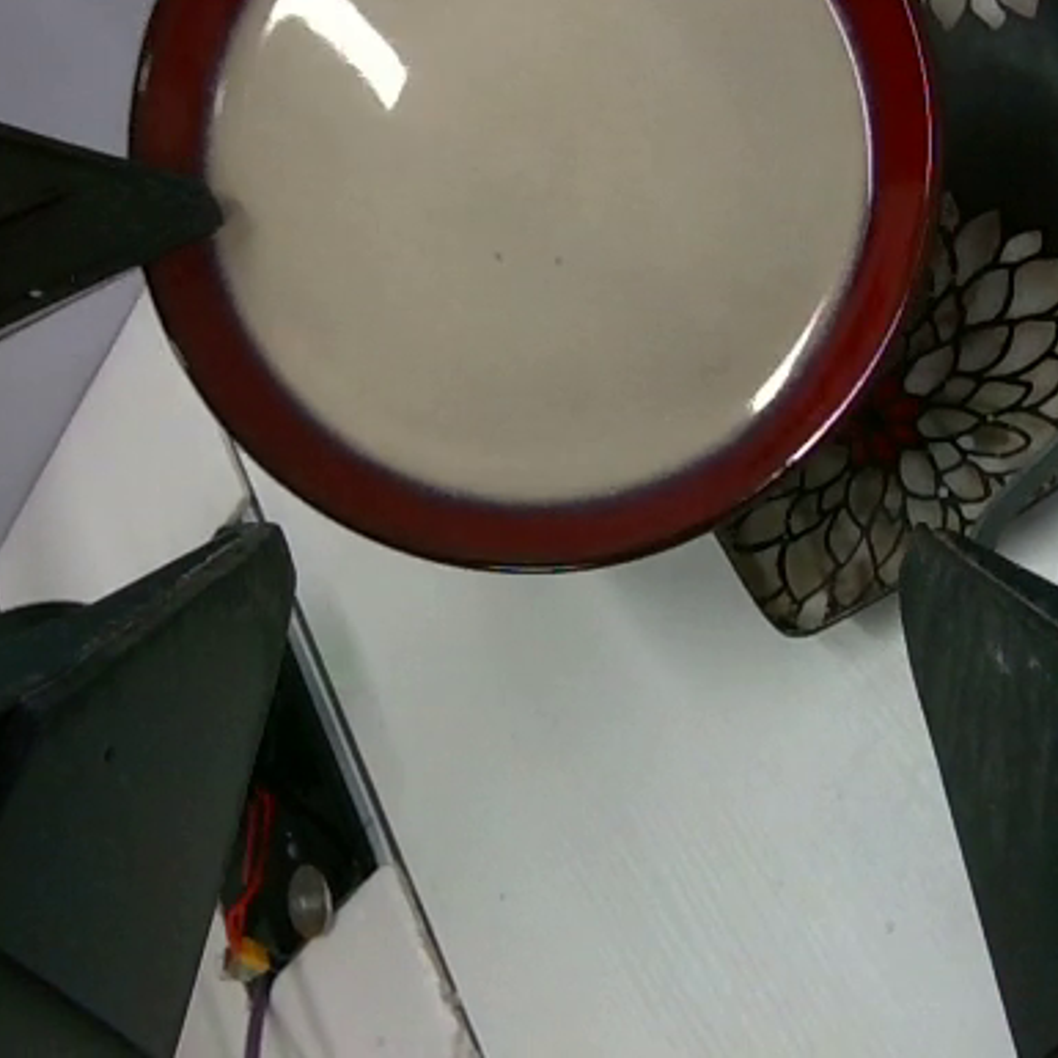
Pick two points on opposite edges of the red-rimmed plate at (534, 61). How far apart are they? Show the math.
Physical span ≈ 20.0 cm
Opposite edges: (133, 153), (935, 153)
Apparent span = 935 − 133 = 802 px
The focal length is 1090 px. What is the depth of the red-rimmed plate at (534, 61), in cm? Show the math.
Distance = focal length × physical span / apparent span = 1090 × 20.0 / 802 = 27.2 cm
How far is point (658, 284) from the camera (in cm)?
27.1
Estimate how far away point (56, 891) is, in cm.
8.7
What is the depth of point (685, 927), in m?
0.347
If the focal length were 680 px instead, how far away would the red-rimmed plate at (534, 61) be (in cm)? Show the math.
Distance = focal length × physical span / apparent span = 680 × 20.0 / 802 = 17.0 cm
